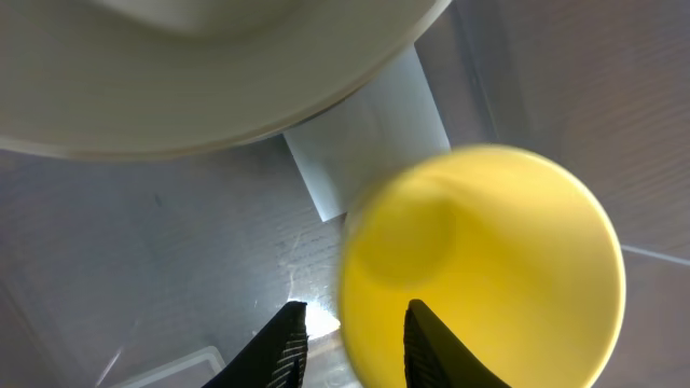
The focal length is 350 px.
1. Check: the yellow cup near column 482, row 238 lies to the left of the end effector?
nope
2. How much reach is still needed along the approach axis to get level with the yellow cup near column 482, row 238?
Close to 5.3 centimeters.
